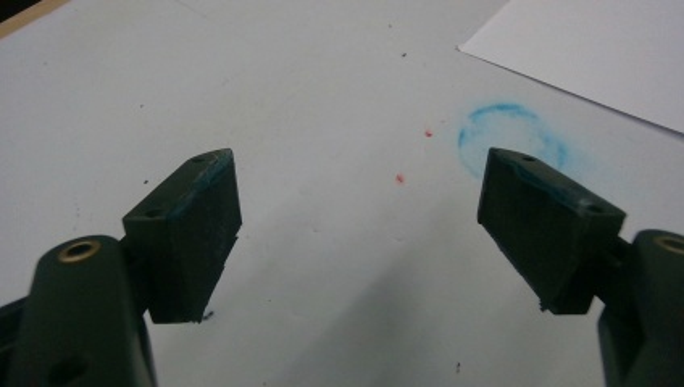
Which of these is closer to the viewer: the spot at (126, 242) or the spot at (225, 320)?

The spot at (126, 242), by the look of it.

